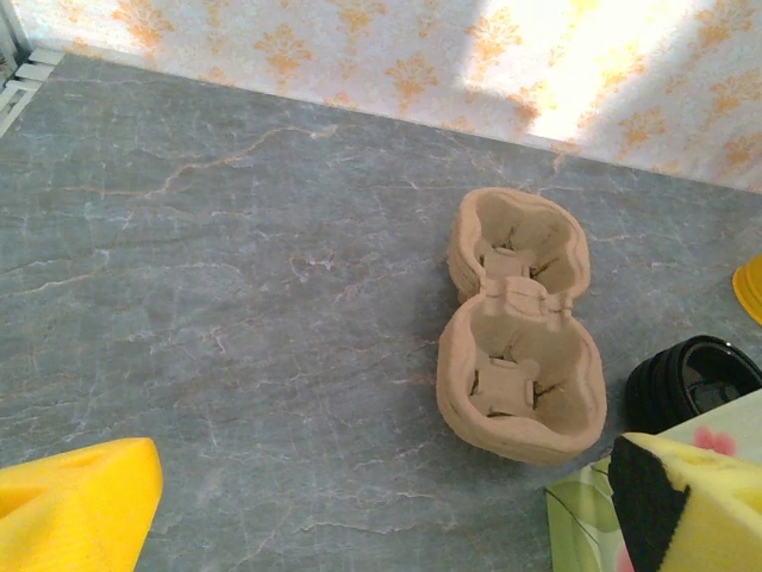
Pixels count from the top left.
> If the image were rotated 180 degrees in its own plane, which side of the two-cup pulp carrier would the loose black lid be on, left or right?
Left.
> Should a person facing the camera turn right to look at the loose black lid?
No.
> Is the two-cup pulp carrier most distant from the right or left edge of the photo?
Left.
